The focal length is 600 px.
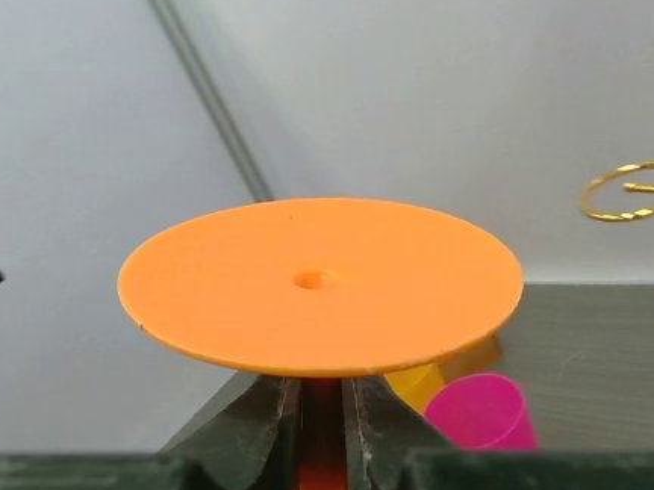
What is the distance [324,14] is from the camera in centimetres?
85.1

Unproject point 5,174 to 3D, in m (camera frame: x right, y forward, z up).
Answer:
(-0.446, 0.831, 0.097)

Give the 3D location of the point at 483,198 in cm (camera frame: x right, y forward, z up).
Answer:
(22.6, 86.1, 6.6)

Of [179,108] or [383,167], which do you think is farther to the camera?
[179,108]

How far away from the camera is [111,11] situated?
954 millimetres

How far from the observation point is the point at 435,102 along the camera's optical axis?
0.824m

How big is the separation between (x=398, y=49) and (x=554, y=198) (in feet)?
0.947

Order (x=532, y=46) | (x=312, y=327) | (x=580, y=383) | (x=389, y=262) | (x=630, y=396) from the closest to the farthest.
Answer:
(x=312, y=327)
(x=389, y=262)
(x=630, y=396)
(x=580, y=383)
(x=532, y=46)

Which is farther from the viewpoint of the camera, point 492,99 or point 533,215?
point 533,215

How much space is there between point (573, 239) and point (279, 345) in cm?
80.1

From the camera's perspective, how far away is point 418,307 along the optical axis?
0.322 ft

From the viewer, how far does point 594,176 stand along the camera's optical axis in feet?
2.447

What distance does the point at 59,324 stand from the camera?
2.849 ft

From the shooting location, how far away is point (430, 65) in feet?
2.620

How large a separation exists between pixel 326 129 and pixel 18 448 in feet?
2.159

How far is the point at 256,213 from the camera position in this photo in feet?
0.454

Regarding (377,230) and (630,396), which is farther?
(630,396)

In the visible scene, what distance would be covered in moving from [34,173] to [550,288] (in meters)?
0.753

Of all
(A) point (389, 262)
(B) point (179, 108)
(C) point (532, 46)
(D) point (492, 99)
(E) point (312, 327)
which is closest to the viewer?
(E) point (312, 327)

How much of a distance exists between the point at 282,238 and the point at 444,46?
2.325 ft

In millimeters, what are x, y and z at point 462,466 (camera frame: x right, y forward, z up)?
(8, 33, -13)

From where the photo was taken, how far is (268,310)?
9.8 cm

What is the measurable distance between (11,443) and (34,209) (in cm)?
33.2
